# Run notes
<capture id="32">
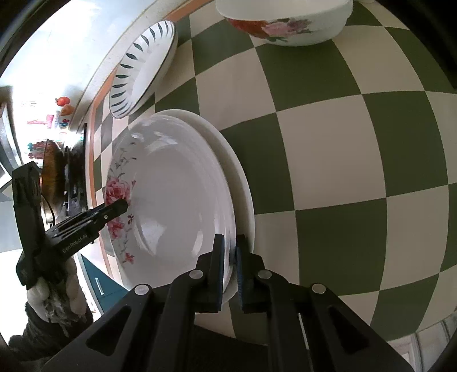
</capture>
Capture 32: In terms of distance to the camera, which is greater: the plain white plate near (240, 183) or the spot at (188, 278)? plain white plate near (240, 183)
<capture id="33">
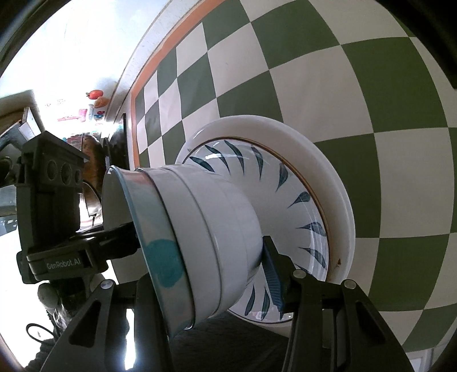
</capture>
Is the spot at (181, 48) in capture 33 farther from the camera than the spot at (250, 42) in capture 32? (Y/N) Y
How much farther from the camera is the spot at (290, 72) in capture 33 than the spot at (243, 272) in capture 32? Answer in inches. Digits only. 1.6
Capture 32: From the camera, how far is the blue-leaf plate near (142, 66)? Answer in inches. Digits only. 9.0
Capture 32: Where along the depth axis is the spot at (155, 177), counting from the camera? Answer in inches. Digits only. 7.4
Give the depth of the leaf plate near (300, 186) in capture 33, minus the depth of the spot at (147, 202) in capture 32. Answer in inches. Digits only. -3.8
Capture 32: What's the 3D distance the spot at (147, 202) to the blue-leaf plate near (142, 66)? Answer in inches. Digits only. 9.8
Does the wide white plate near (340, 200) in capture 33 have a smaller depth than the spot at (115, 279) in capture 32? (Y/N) Y
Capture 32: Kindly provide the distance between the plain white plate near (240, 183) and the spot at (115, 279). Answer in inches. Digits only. 17.6
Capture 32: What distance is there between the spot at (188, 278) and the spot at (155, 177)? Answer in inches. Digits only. 5.6
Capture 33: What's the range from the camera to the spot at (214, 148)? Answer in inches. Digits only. 5.6
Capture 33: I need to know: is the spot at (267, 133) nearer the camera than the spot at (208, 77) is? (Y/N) Y
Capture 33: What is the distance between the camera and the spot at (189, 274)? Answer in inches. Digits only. 2.7
